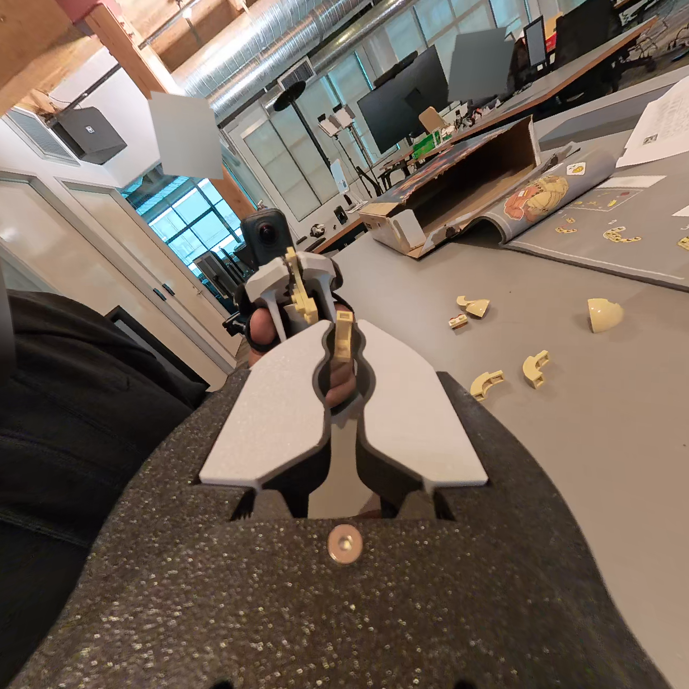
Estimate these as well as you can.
1. Taking depth into account, what's the distance between the spot at (612, 570) and the spot at (73, 613)? Report lengths in m.
0.16
2. Which would the camera see as farther away: the spot at (612, 570) or the spot at (557, 42)?
spot at (557, 42)
3. Work out how far the spot at (73, 613) is from the camera's viewpoint. Report lengths in m.
0.04
